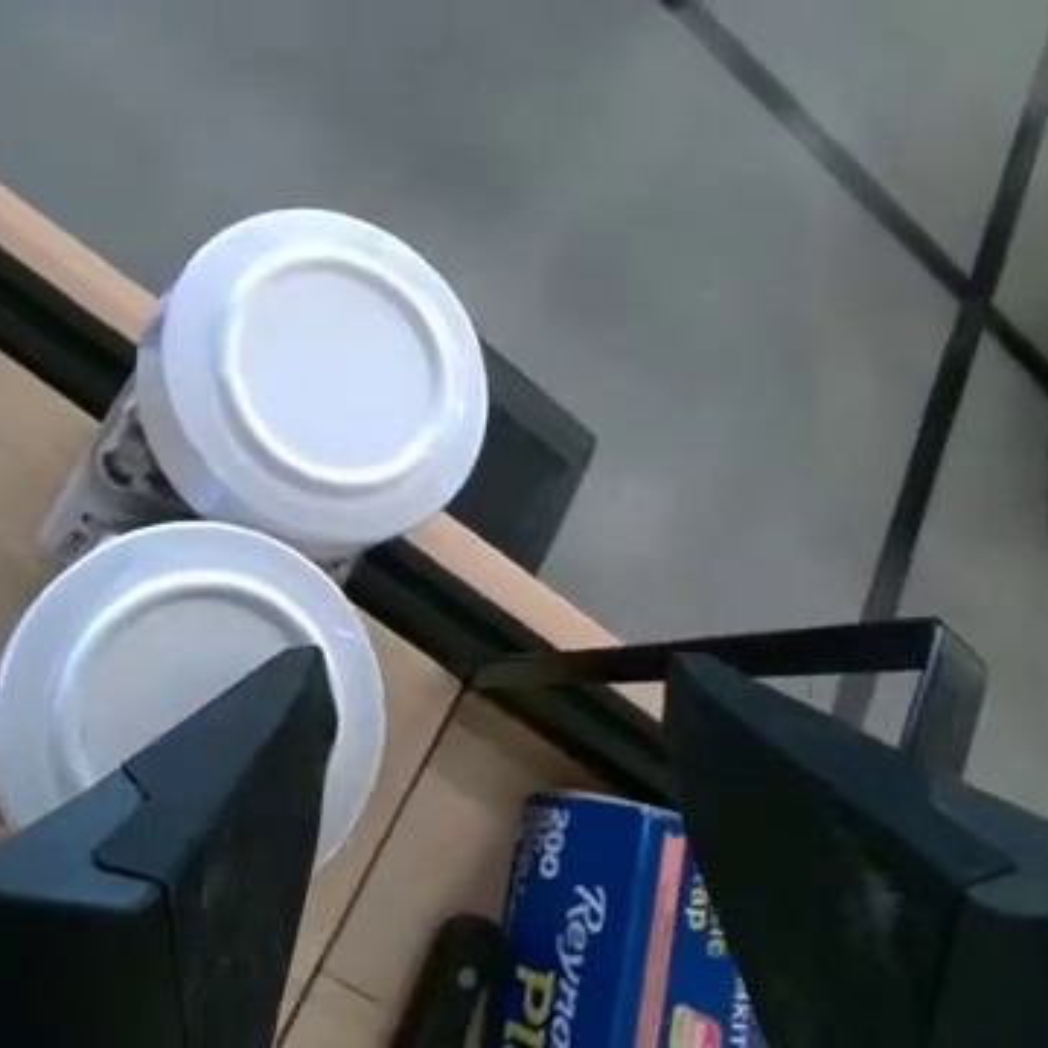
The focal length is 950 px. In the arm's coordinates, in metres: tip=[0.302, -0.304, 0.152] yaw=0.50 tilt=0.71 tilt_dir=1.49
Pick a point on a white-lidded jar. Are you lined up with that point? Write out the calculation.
White-lidded jar: pixel (292, 426)
Where the gripper would land if lowered straight down: (236, 710)
Offset right in the picture: about -0.023 m, after correcting for the viewing angle (in raw pixels, the point is right of the landing spot)
Offset up in the picture: about 0.032 m
Picture right, in the arm's axes = (cos(yaw), sin(yaw)) = (cos(0.50), sin(0.50)) = (0.878, 0.479)
Picture up, in the arm's axes = (-sin(yaw), cos(yaw)) = (-0.479, 0.878)
Move = offset right * picture right + offset up * picture up = -0.023 * (0.878, 0.479) + 0.032 * (-0.479, 0.878) = (-0.036, 0.017) m
Target = tip + move = (0.302, -0.304) + (-0.036, 0.017) = (0.266, -0.287) m
Distance to move = sqrt((-0.036)^2 + 0.017^2) = 0.040 m
Lined up (within 0.02 m)? 0.040 >= 0.02, so no
